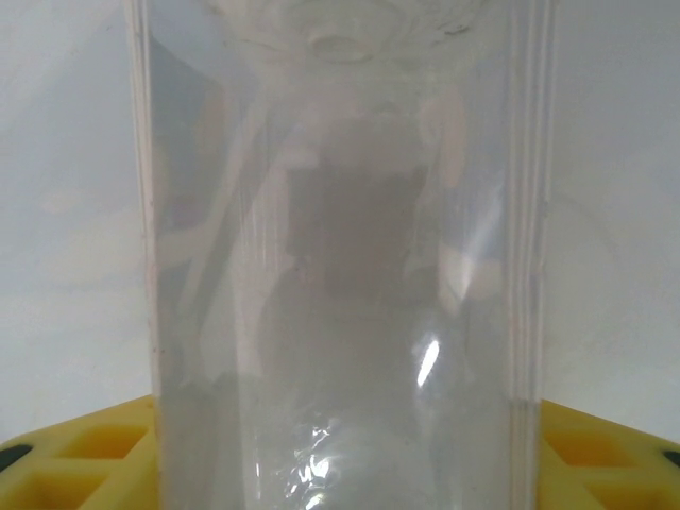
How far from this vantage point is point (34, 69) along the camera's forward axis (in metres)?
0.15

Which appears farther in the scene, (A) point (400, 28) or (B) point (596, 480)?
(A) point (400, 28)

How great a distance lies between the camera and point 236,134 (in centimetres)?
13.0

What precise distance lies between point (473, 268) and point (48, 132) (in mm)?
154

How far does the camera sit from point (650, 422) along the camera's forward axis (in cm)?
10.0

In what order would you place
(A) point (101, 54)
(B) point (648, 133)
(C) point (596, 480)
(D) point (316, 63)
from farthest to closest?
(A) point (101, 54), (D) point (316, 63), (B) point (648, 133), (C) point (596, 480)

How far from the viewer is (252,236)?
5.09 inches

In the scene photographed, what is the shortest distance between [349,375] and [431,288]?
3.5cm

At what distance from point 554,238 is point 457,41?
6.0 cm

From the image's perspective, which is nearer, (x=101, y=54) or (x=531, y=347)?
(x=531, y=347)

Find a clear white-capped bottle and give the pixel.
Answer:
(340, 319)

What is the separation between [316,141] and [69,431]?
0.301ft

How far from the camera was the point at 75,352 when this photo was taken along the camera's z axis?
0.15 meters

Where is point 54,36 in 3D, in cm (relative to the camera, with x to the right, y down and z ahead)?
(-10.2, -7.8, 14.9)

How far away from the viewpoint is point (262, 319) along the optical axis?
0.424 ft

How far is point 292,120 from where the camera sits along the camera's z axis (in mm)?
125

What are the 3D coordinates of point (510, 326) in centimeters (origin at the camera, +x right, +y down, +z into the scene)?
(4.7, 2.0, 11.3)

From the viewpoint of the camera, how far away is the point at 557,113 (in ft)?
0.35
